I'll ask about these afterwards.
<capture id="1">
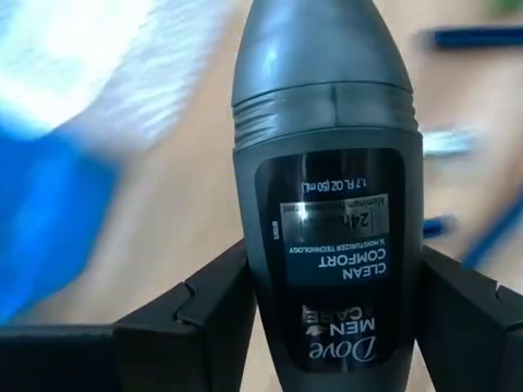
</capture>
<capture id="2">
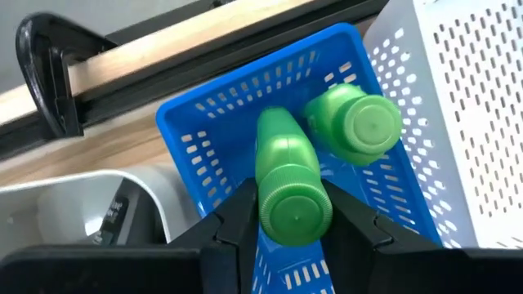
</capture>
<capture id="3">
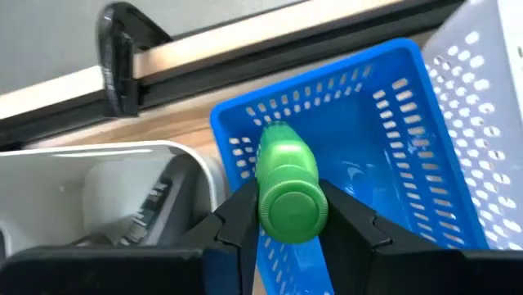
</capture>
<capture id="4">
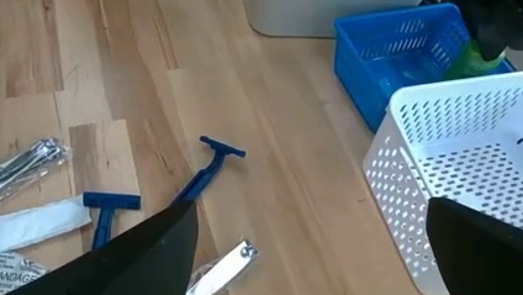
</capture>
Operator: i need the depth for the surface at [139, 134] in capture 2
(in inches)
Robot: 7.8
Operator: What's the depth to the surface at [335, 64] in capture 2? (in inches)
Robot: 6.5
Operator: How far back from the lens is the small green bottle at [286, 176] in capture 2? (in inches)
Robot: 3.2
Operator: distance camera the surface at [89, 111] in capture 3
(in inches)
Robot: 7.7
